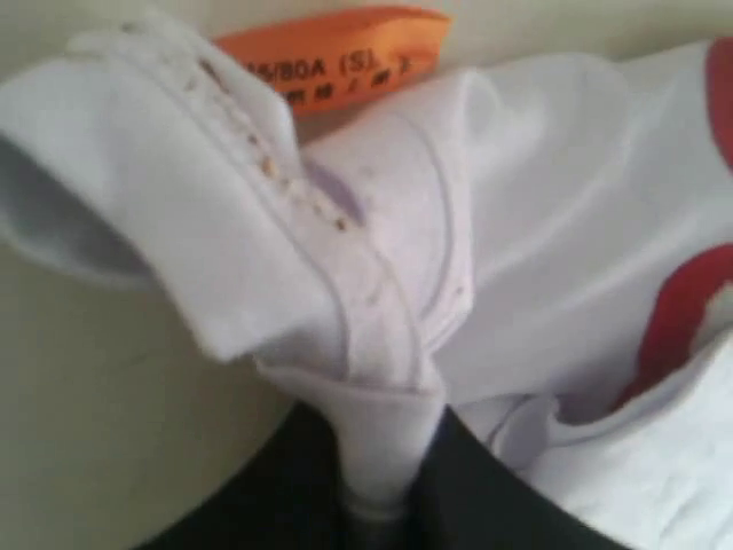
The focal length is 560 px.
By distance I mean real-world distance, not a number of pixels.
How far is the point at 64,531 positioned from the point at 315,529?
0.291 feet

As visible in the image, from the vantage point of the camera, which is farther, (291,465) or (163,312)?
(163,312)

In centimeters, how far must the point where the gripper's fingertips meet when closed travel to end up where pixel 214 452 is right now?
4.1

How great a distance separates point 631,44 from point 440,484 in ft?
0.39

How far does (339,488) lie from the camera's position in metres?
0.07

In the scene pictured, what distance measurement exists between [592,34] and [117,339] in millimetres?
123

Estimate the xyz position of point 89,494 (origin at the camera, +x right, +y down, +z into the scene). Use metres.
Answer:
(-0.058, 0.052, 0.121)

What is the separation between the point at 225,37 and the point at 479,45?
0.05m

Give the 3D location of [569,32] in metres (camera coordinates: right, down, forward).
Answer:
(0.046, -0.049, 0.129)

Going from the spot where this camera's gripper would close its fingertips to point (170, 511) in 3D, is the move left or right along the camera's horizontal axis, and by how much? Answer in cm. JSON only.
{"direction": "left", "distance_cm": 4.7}

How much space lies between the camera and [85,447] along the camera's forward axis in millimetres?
116

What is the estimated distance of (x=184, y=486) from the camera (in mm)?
131

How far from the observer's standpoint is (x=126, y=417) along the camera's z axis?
0.12 m

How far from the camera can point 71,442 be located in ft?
0.37

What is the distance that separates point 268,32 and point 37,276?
0.190 feet

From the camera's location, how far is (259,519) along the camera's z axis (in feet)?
0.21

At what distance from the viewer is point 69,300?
10.2cm

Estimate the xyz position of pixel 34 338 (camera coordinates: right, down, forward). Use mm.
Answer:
(-59, 16, 102)

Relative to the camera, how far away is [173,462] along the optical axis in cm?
12.7

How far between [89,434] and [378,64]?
0.09m

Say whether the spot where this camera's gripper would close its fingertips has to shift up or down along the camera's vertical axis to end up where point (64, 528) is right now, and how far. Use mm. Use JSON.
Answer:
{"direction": "down", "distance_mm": 27}

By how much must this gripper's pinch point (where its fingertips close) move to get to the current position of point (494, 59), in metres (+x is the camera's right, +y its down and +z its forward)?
(0.026, -0.073, 0.003)

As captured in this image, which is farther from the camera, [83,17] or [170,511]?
[170,511]

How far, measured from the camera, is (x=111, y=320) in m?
0.11
